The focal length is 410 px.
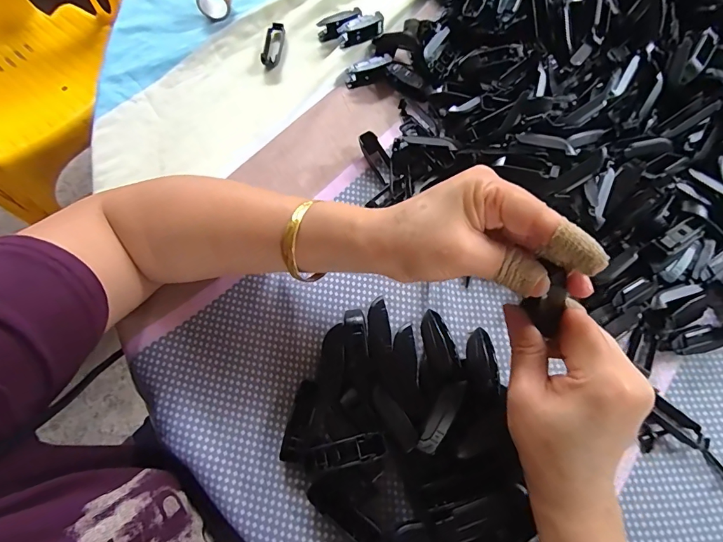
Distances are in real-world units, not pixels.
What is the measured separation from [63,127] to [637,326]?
1.128 meters

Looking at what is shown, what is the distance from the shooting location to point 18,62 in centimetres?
106.7

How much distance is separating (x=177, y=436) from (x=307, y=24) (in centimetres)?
41.6

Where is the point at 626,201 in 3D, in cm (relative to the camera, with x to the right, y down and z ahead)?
(20.1, -5.3, 31.2)

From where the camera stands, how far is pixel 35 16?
1.096m

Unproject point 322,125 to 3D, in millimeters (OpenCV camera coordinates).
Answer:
(-37, -137, 387)

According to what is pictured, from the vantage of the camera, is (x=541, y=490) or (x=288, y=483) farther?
(x=288, y=483)

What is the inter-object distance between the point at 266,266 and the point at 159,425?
0.471 ft

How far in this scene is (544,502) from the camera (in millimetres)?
216

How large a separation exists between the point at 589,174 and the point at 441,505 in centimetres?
25.5

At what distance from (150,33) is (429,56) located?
0.304 metres

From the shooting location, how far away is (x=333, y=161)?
0.375 meters

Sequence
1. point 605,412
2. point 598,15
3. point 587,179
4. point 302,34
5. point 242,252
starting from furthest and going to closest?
point 302,34, point 598,15, point 587,179, point 242,252, point 605,412

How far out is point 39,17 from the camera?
1.097 metres

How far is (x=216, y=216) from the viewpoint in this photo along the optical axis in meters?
0.273

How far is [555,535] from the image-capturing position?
0.704 ft

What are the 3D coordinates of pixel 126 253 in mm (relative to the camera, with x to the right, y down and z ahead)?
(-169, -13, 295)

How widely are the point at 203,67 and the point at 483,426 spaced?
424mm

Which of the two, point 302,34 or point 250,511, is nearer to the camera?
point 250,511

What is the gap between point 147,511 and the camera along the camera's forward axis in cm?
25.4

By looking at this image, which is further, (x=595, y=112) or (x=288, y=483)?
(x=595, y=112)

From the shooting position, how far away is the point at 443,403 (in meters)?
0.274

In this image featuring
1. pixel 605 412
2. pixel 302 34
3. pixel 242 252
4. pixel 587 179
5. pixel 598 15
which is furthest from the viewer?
pixel 302 34
